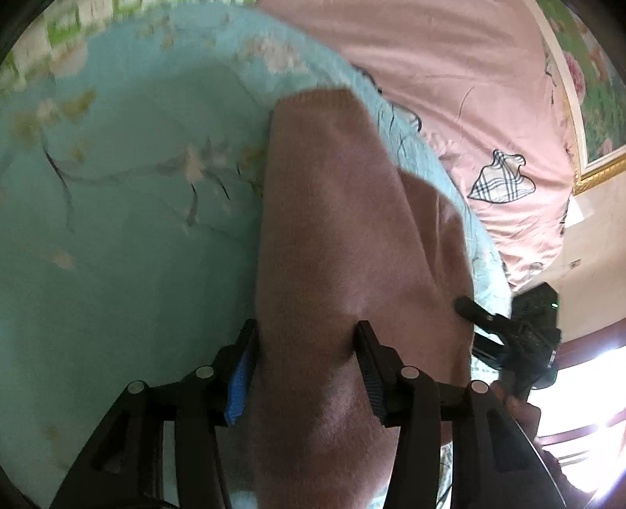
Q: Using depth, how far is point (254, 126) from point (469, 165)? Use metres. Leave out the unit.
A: 0.505
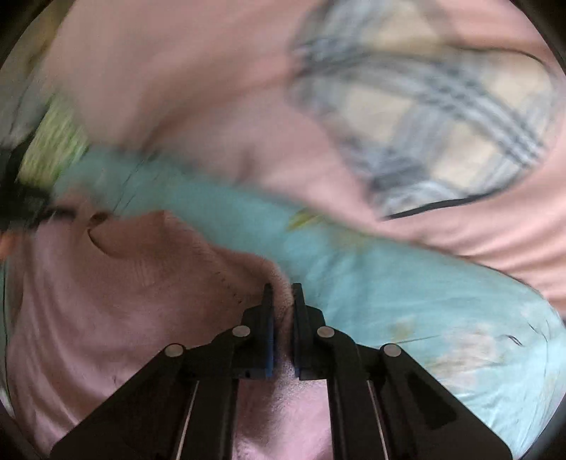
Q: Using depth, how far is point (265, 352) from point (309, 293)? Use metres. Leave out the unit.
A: 0.118
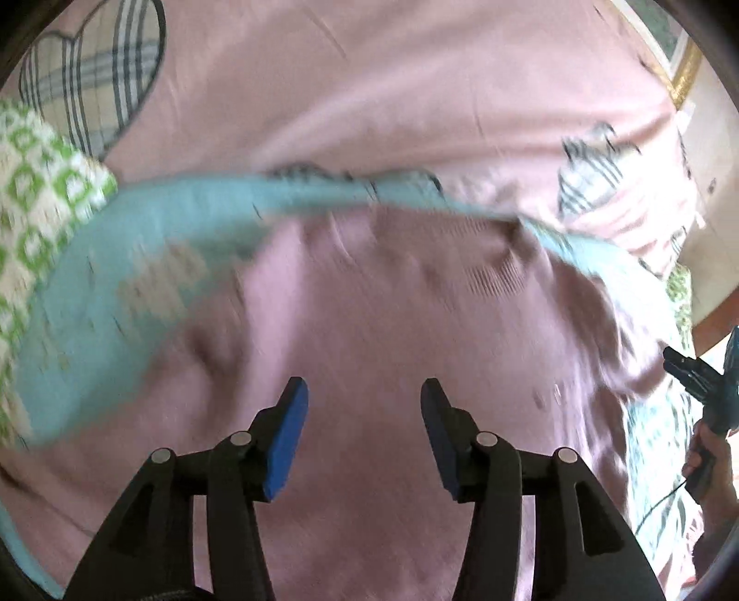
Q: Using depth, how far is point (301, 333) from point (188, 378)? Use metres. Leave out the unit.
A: 0.096
